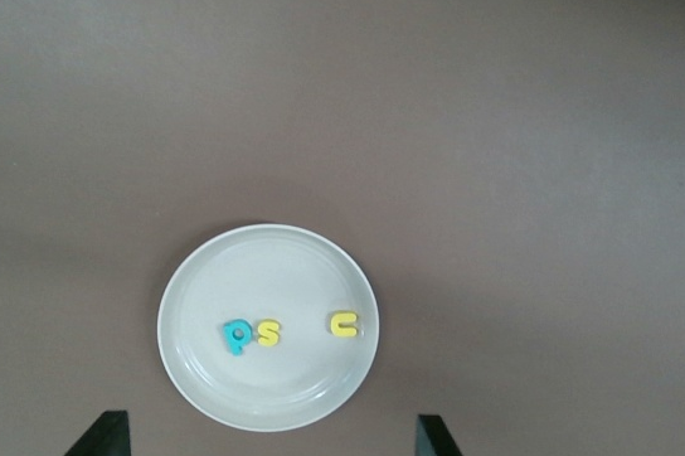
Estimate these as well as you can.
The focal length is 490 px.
Lateral shift needed to align the end effector with the yellow letter seen at (344,320) (centimetres)? Seen from the wrist camera, the yellow letter seen at (344,320) is offset from the fingertips by 4.6 centimetres right.
would 70 centimetres of forward travel leave the gripper short of the yellow letter seen at (344,320) No
